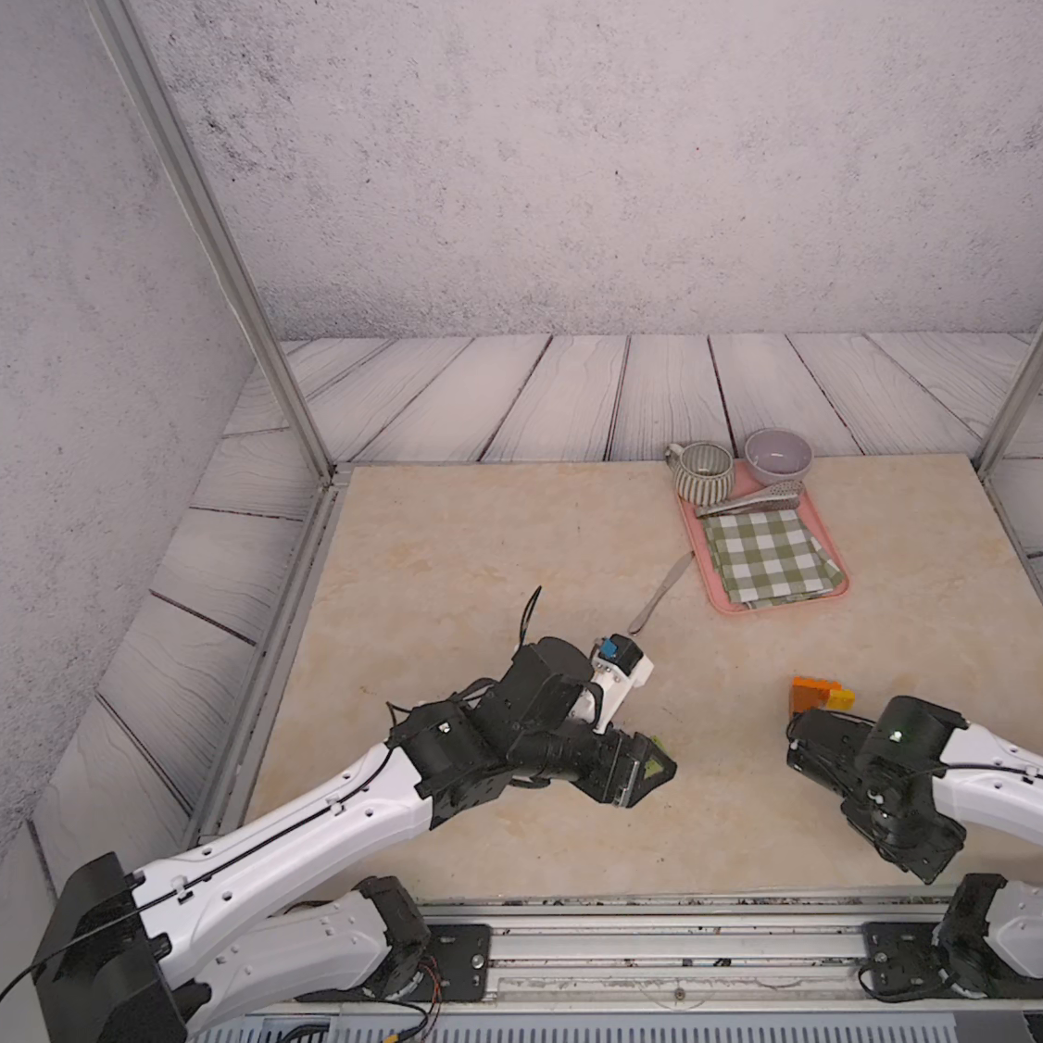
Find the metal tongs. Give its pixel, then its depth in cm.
(769, 498), 112.6 cm
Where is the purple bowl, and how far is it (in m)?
(774, 457), 1.205 m
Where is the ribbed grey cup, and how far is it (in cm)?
(704, 472), 112.9 cm
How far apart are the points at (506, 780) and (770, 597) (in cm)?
57.8
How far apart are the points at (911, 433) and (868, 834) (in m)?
0.758
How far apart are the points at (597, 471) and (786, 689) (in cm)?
49.8
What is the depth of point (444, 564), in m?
1.104
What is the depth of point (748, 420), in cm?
120.8
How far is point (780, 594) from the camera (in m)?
1.045
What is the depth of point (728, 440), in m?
1.240
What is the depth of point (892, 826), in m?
0.626
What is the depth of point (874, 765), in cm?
56.5
